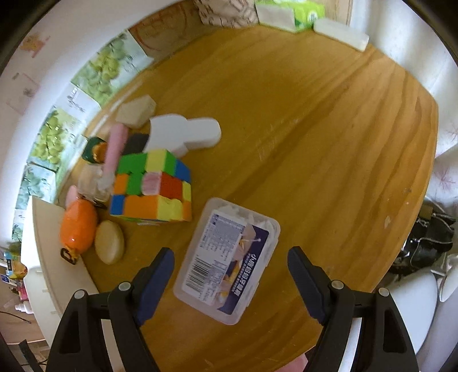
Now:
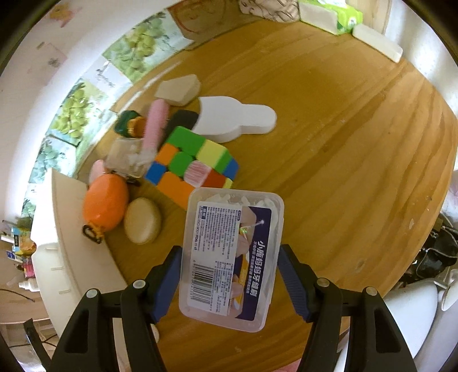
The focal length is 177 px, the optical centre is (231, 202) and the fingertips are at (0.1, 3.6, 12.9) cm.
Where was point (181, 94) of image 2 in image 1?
[135, 117]
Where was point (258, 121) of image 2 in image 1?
[202, 136]
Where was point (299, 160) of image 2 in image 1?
[246, 169]
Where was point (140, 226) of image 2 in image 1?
[107, 247]
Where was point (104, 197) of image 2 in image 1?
[75, 222]
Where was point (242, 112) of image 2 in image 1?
[188, 128]
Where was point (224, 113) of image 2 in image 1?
[171, 132]
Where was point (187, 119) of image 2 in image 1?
[139, 142]
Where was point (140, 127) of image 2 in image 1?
[102, 153]
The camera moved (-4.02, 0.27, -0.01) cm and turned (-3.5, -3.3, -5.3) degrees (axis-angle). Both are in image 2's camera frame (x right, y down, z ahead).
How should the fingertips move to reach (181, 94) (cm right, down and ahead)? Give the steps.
Match in image 1: (135, 117)
Lens distortion: too large to triangulate
Depth: about 19.5 cm
Right of the camera: about -6.7 cm
Down from the camera: about -14.2 cm
Offset = (right, down, depth) - fingertips = (-6.7, -14.2, 19.5) - (0.1, 3.6, 12.9) = (-6.8, -17.8, 6.6) cm
Between the fingers? no
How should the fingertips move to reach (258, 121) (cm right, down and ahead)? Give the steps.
Match in image 1: (202, 136)
Lens distortion: too large to triangulate
Depth: about 16.5 cm
Right of the camera: about 2.7 cm
Down from the camera: about -8.2 cm
Offset = (right, down, depth) - fingertips = (2.7, -8.2, 16.5) - (0.1, 3.6, 12.9) = (2.6, -11.8, 3.6) cm
Between the fingers? no
